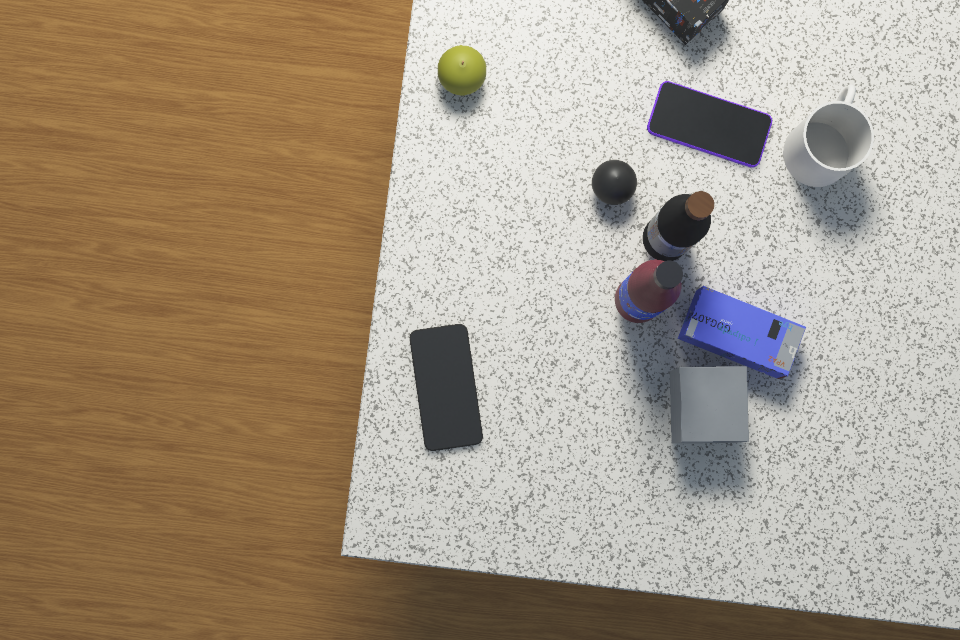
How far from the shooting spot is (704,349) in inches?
71.62

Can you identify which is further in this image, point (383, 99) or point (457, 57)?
point (383, 99)

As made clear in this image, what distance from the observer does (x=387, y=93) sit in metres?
2.532

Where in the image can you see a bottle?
[678, 225]

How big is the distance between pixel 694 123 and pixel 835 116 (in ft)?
0.574

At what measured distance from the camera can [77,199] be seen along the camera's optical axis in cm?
249.0

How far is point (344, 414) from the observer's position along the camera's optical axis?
8.099ft

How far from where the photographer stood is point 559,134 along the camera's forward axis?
72.54 inches

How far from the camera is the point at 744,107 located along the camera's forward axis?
1.848 meters

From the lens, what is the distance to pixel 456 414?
5.875ft

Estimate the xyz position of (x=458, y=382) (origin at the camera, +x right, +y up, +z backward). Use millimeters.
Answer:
(-27, -77, -1795)

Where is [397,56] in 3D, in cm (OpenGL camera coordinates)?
(-14.5, 46.2, -254.0)

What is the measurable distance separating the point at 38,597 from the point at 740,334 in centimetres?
131.3

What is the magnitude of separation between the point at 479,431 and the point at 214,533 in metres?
0.818

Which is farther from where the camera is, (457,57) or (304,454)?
(304,454)

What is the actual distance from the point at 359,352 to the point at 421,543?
74.7cm

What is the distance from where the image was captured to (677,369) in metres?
1.759
